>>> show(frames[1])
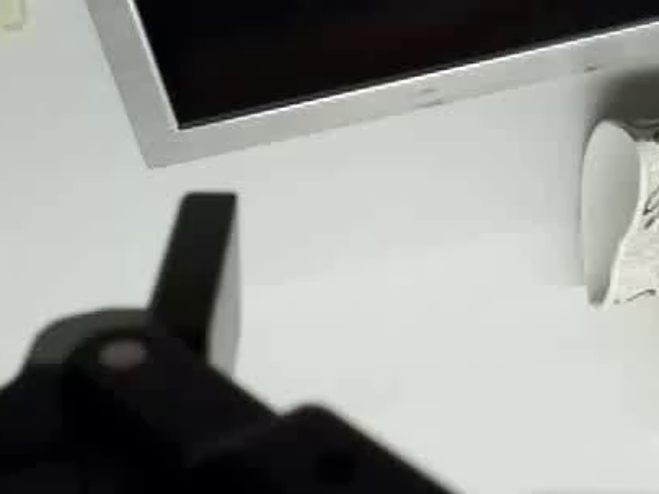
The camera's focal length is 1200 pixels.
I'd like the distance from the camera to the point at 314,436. 98 mm
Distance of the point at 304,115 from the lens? 507 mm
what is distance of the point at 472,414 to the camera 627 mm
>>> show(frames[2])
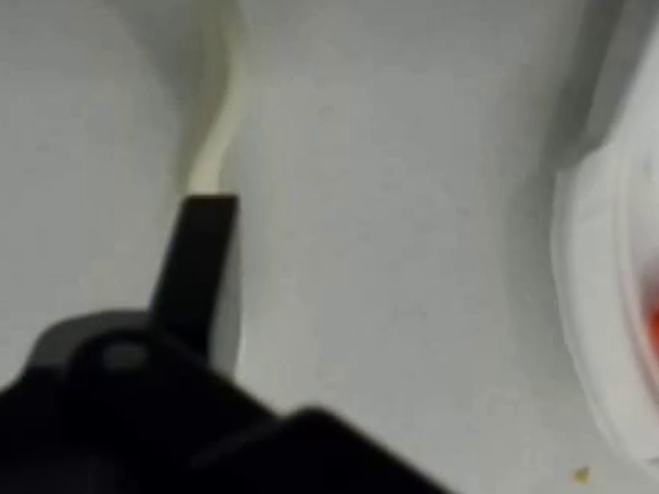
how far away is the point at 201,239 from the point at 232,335 13 mm
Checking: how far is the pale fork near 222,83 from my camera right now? 198 mm
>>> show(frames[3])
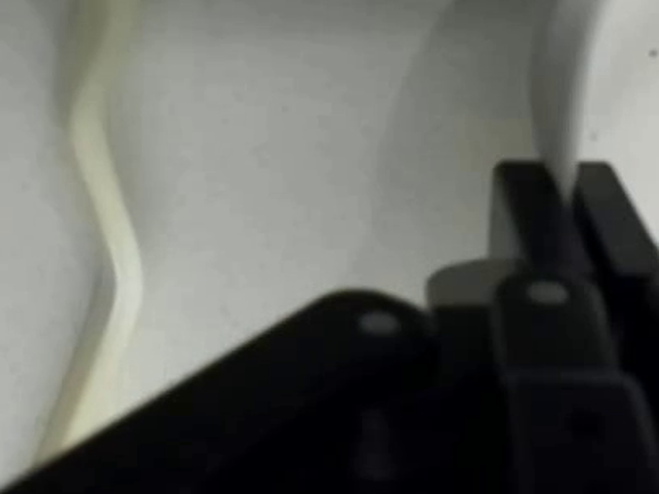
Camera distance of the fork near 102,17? 184 mm
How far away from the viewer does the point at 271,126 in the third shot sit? 194 mm
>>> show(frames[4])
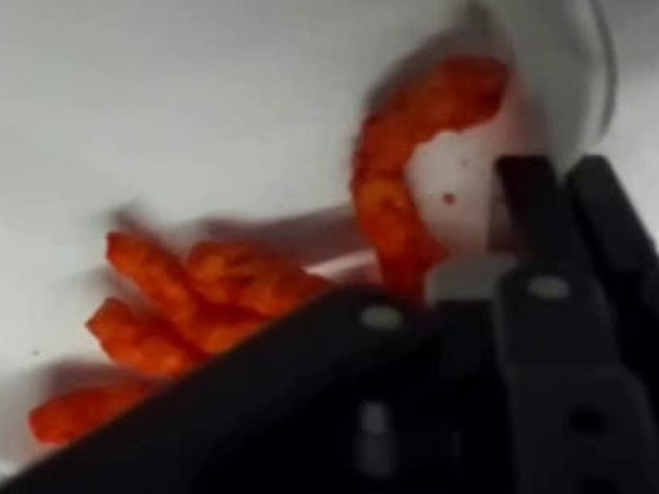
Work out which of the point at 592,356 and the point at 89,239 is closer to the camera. the point at 592,356
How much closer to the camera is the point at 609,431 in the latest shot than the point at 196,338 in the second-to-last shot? 103 mm
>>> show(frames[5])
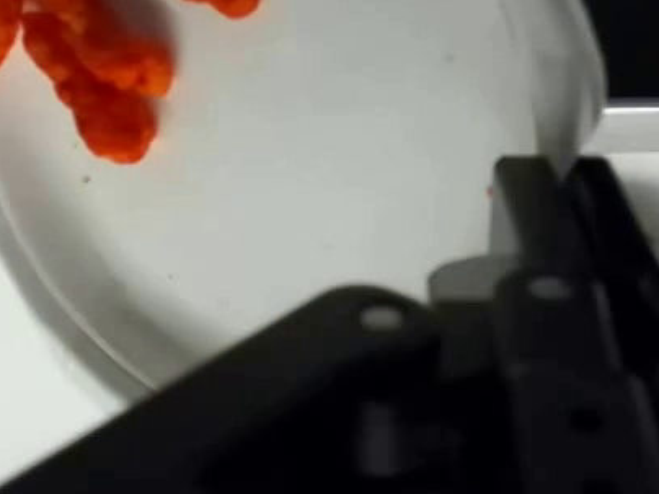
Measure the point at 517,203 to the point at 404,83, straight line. 32 mm
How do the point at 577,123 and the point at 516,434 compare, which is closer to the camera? the point at 516,434
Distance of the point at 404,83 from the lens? 175 mm
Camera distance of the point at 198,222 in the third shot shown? 196 mm
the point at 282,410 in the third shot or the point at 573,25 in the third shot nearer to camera the point at 282,410 in the third shot
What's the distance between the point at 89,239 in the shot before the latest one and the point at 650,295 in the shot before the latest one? 97 mm
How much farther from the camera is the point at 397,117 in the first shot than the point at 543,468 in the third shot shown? 420 mm
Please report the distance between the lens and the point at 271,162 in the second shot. 204 mm
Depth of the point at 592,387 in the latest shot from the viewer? 104 mm
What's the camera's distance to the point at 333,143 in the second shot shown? 204 mm
